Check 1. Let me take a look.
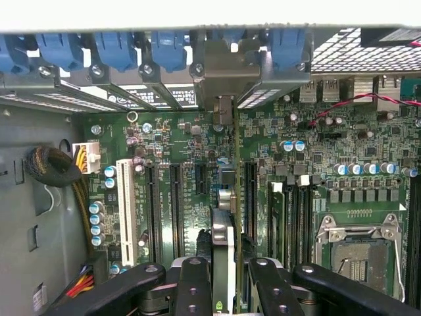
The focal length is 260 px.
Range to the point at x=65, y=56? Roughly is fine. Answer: The point at x=65, y=56 has a depth from the camera of 0.09 metres.
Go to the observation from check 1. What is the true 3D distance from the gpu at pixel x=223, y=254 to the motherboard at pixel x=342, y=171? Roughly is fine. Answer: Between the gpu at pixel x=223, y=254 and the motherboard at pixel x=342, y=171, the distance is 0.14 metres.
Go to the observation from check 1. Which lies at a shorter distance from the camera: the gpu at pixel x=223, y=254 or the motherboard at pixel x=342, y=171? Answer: The nearer to the camera, of the gpu at pixel x=223, y=254 and the motherboard at pixel x=342, y=171, is the gpu.
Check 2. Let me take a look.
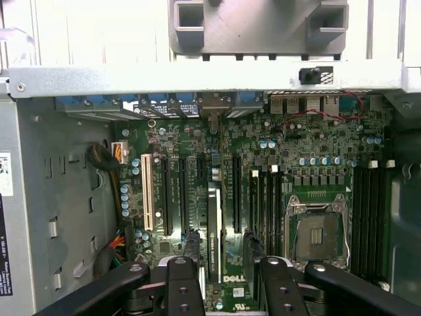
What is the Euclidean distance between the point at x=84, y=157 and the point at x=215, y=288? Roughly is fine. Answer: The Euclidean distance from the point at x=84, y=157 to the point at x=215, y=288 measures 0.21 metres.
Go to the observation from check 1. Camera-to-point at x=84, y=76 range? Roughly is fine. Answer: Seen from the camera, the point at x=84, y=76 lies at a depth of 0.11 metres.
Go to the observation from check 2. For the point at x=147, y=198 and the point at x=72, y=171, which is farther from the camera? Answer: Of the point at x=147, y=198 and the point at x=72, y=171, the one farther from the camera is the point at x=147, y=198.
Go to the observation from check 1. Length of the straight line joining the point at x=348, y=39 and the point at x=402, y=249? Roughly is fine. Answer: Going straight from the point at x=348, y=39 to the point at x=402, y=249 covers 0.20 metres.
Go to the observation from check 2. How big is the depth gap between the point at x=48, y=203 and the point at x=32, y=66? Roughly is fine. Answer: Along the viewing axis, the point at x=48, y=203 lies beyond the point at x=32, y=66 by 0.04 metres.
